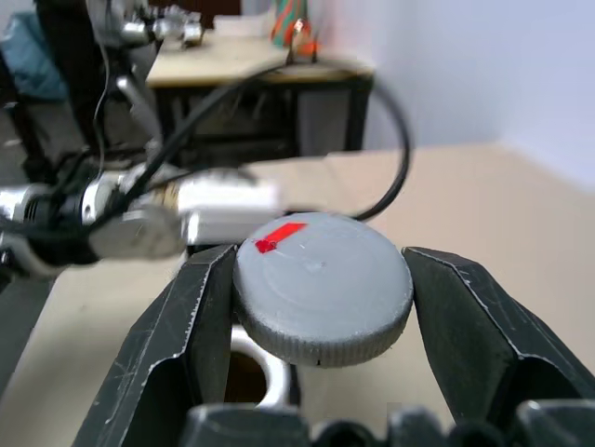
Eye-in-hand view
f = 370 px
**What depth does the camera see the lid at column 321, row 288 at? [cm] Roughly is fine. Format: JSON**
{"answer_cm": 9}

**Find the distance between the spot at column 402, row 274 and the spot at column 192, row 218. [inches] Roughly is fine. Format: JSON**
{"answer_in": 6}

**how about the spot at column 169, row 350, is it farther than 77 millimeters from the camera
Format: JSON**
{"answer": false}

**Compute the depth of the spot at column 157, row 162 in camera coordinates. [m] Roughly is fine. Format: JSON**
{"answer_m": 0.21}

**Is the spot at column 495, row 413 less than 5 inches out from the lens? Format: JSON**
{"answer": true}

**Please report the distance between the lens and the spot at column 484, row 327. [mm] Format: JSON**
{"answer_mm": 66}

